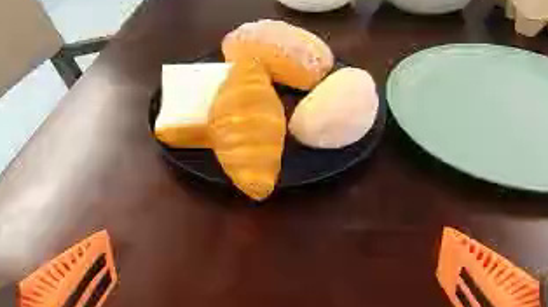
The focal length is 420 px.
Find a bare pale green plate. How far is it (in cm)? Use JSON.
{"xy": [510, 115], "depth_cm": 45.6}
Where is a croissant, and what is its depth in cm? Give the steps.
Position in the image: (246, 114)
Edges: (210, 129), (285, 129)
Apparent span = 285 - 210 = 75 px
Actual span: about 6.4 cm
Depth = focal length * actual span / apparent span = 420 * 6.4 / 75 = 35.8 cm
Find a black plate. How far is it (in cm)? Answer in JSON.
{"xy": [308, 166], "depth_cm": 39.2}
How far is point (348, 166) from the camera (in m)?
0.385
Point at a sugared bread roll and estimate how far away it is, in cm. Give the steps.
Position in the image: (335, 115)
Edges: (314, 88), (362, 136)
Apparent span = sqrt((362 - 314)^2 + (136 - 88)^2) = 68 px
Actual span: about 6.6 cm
Depth = focal length * actual span / apparent span = 420 * 6.6 / 68 = 40.8 cm
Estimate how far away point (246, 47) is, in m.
0.486
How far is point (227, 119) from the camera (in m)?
0.352
